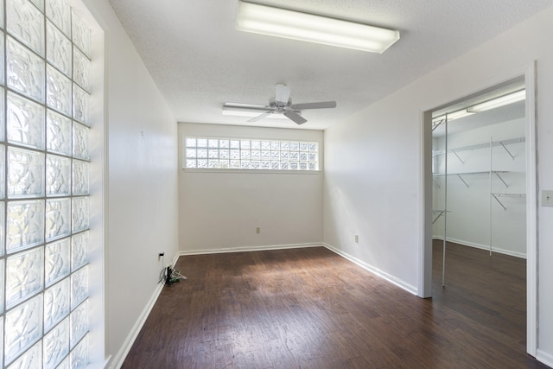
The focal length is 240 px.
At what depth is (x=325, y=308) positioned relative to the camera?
250 cm

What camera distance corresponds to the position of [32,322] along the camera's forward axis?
39.8 inches

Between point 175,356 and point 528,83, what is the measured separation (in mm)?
3275

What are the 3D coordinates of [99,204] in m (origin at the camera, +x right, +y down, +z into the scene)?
(-1.07, 0.12, 1.46)

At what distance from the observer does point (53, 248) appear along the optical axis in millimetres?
1149

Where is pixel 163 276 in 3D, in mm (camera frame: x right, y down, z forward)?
(-1450, 1189, 3098)

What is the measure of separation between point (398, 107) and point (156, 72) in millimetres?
2871

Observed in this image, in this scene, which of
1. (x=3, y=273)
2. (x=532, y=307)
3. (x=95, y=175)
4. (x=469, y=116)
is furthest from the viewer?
(x=469, y=116)

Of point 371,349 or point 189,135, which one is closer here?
point 371,349

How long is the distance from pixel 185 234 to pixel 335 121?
11.6 ft

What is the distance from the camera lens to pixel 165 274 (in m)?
3.15

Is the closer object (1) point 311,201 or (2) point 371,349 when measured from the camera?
(2) point 371,349

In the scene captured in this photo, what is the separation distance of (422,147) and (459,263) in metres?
2.52

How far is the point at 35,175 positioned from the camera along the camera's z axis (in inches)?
40.8

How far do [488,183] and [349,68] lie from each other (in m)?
4.27

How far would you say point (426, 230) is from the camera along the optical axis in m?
2.69

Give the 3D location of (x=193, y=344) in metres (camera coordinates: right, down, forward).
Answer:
(-0.66, 1.27, 1.92)

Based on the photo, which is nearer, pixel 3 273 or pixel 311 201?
pixel 3 273

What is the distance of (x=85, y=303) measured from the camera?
1446 millimetres

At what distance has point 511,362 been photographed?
1.69 m

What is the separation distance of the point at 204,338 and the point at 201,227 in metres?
2.74

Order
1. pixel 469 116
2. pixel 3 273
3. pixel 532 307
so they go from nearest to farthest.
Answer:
1. pixel 3 273
2. pixel 532 307
3. pixel 469 116

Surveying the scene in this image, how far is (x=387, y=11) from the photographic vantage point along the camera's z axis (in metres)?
1.66
